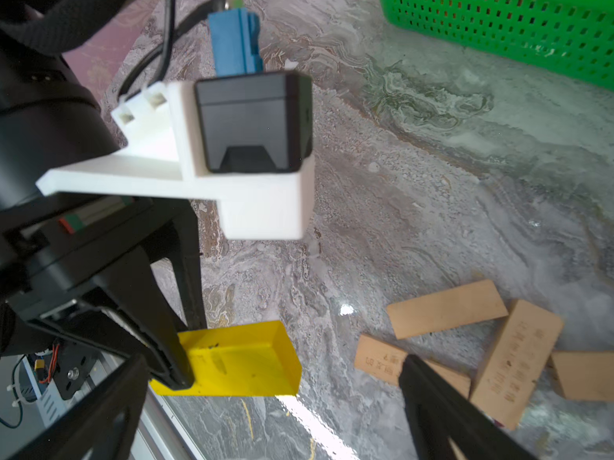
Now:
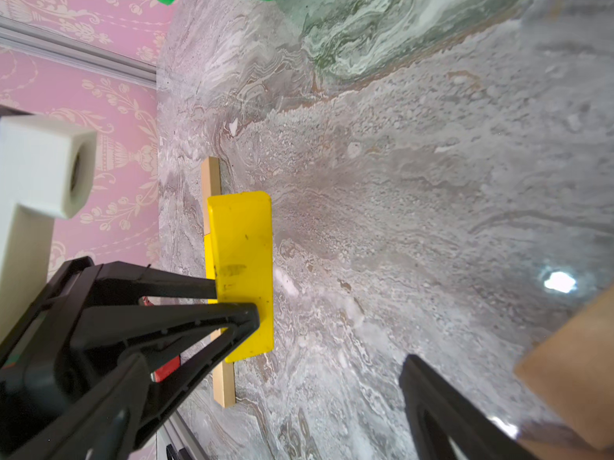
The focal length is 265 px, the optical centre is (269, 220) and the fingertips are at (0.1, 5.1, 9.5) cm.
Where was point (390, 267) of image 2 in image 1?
[352, 239]
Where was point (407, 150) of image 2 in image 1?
[401, 192]
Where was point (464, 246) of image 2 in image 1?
[395, 251]
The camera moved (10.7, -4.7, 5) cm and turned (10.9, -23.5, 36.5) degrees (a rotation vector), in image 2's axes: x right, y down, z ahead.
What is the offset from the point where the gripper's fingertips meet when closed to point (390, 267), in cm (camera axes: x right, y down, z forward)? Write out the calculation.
In image 1: (352, 239)
Lens distortion: small
Corrected for the turn = (352, 239) rotated by (-10.9, 23.5, -36.5) degrees = (503, 190)
Parallax in x = 503 - 390 = 113 px
Pixels from centre = 503 - 269 = 234 px
Depth = (focal length * move right - pixels from centre * move ahead) / parallax = (265 * 10.7 - 234 * 5) / 113 = (2835.5 - 1170) / 113 = 1665.5 / 113 = 14.7 cm
Right of the camera = (x - centre x) * depth / focal length = (390 - 269) * 14.7 / 265 = 6.7 cm
Down from the camera = (y - centre y) * depth / focal length = (267 - 220) * 14.7 / 265 = 2.6 cm
Offset = (right, down, depth) - fingertips = (6.7, 2.6, 14.7) - (0.1, 5.1, 9.5) = (6.6, -2.5, 5.2) cm
Between the fingers? no
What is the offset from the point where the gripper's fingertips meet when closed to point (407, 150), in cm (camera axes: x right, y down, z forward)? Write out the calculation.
In image 1: (401, 192)
Lens distortion: small
Corrected for the turn = (401, 192) rotated by (-10.9, 23.5, -36.5) degrees = (518, 104)
Parallax in x = 518 - 407 = 111 px
Pixels from centre = 518 - 269 = 249 px
Depth = (focal length * move right - pixels from centre * move ahead) / parallax = (265 * 10.7 - 249 * 5) / 111 = (2835.5 - 1245) / 111 = 1590.5 / 111 = 14.3 cm
Right of the camera: about 7.4 cm
Down from the camera: about -3.5 cm
Offset = (right, down, depth) - fingertips = (7.4, -3.5, 14.3) - (0.1, 5.1, 9.5) = (7.3, -8.6, 4.8) cm
Between the fingers? no
